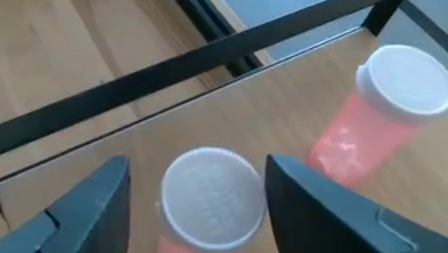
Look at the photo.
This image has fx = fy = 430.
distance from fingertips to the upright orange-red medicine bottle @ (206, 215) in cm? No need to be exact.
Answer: 1 cm
